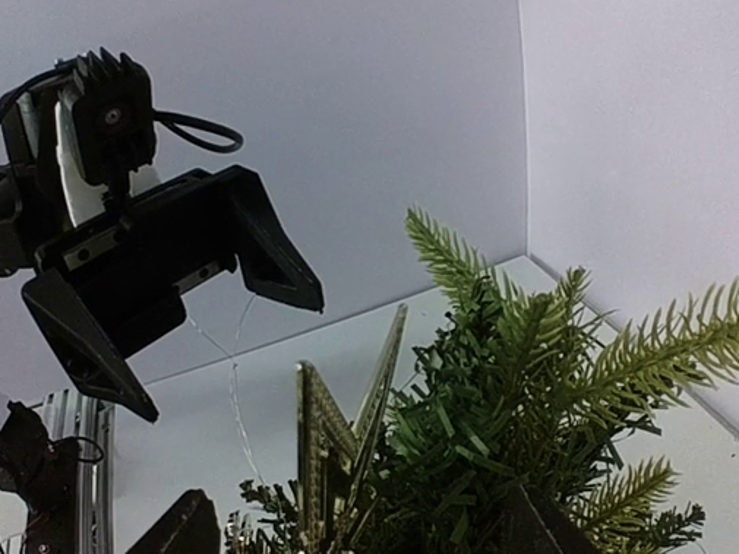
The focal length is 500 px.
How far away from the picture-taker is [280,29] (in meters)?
0.54

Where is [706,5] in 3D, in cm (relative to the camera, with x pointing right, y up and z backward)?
(32.4, 25.7, -35.8)

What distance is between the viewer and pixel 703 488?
1.386 feet

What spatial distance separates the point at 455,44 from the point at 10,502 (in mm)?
870

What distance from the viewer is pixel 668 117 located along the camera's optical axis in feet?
1.53

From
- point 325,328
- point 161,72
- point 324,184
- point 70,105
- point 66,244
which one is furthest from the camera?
point 325,328

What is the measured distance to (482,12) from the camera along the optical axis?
0.61 meters

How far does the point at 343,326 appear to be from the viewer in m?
0.76

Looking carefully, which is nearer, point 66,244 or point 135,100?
point 135,100

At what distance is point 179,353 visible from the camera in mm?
698

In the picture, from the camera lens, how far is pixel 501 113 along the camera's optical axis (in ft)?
2.29

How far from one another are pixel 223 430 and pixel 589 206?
578 millimetres

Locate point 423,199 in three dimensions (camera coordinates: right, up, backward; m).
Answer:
(0.078, 0.112, -0.719)

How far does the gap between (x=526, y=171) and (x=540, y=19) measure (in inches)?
9.77

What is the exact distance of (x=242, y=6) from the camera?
507mm

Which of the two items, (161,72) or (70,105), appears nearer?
(70,105)

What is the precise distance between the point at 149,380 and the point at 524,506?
725 millimetres

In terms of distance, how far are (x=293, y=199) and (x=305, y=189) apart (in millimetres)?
20

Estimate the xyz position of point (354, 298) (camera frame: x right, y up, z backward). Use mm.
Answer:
(-22, -33, -761)

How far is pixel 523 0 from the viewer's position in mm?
610

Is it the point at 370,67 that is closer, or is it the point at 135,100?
the point at 135,100

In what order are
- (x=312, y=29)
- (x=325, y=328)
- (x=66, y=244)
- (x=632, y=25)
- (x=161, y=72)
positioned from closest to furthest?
(x=66, y=244), (x=632, y=25), (x=161, y=72), (x=312, y=29), (x=325, y=328)

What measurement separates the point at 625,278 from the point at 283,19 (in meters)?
0.55
